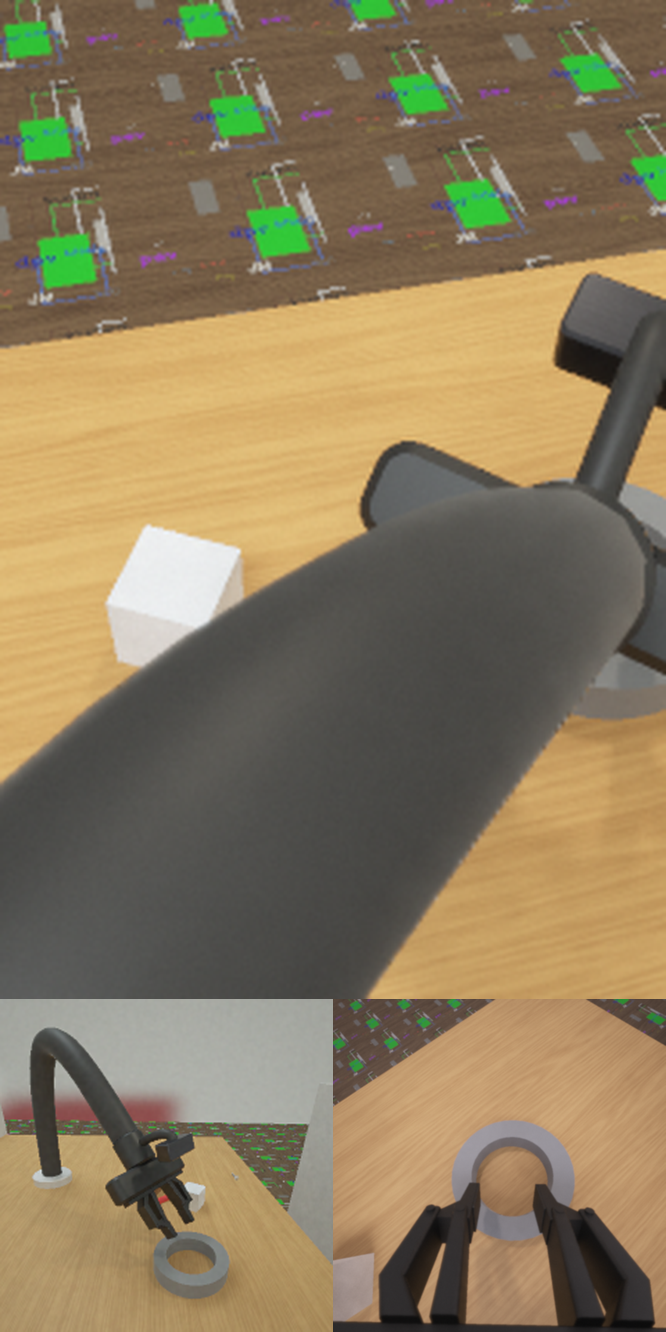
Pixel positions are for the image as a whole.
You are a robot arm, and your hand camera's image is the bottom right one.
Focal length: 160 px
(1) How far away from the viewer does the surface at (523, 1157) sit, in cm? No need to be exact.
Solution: 18 centimetres.
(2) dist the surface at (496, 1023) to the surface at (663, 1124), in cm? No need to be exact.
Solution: 26 centimetres.
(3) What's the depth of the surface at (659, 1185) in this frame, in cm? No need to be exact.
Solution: 16 centimetres.
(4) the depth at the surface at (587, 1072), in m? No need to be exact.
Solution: 0.21 metres.
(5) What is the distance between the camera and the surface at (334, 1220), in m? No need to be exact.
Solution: 0.17 metres.
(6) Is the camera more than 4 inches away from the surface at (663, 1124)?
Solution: Yes.
